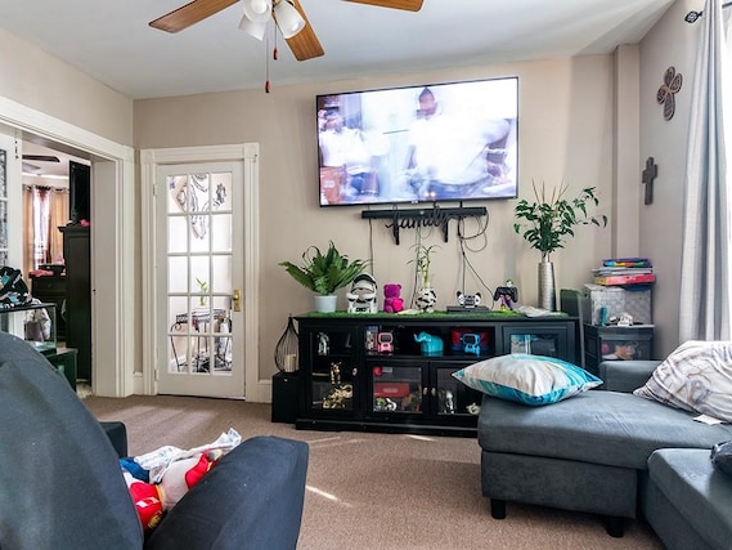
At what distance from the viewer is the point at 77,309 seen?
393 centimetres

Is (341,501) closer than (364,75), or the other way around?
(341,501)

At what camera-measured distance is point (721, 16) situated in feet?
7.28

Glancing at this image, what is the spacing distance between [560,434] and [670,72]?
7.77ft

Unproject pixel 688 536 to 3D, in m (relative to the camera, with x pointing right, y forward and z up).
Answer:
(1.07, 1.50, -0.87)

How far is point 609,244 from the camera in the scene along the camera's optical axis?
129 inches

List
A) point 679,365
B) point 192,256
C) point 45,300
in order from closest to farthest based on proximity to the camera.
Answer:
1. point 679,365
2. point 192,256
3. point 45,300

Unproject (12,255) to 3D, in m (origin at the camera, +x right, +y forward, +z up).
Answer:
(-2.50, 2.98, 0.14)

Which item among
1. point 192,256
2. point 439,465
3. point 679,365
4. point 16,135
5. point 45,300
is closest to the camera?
point 679,365

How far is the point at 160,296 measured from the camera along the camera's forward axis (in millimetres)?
3826

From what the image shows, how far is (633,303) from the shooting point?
296 centimetres

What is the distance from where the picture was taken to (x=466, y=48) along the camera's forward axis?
10.4ft

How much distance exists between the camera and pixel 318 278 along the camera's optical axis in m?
3.24

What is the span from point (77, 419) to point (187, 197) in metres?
3.49

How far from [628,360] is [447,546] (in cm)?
188

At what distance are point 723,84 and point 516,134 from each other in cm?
121

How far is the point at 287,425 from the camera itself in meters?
3.14

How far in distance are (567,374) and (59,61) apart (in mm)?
3943

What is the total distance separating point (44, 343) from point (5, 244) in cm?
74

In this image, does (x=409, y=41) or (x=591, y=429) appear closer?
(x=591, y=429)

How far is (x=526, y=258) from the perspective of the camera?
3.37m

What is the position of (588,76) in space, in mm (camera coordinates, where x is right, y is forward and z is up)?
(1637, 3290, 1462)

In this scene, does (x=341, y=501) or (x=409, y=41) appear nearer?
(x=341, y=501)
